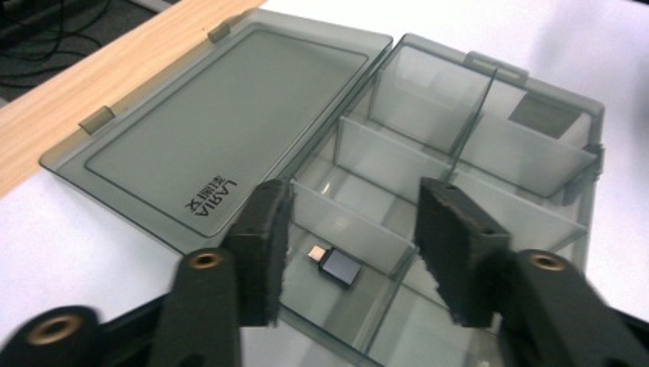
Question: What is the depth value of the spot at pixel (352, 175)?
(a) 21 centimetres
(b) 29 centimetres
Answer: (a)

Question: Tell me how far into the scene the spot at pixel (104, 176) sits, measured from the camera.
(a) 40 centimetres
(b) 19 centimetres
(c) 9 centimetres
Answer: (b)

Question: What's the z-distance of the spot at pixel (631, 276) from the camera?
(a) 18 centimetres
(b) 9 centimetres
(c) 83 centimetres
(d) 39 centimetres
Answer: (a)

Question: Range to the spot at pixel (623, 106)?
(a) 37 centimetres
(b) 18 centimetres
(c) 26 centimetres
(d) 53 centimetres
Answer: (c)

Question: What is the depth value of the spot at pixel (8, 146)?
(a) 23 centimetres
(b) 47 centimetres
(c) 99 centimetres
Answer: (a)

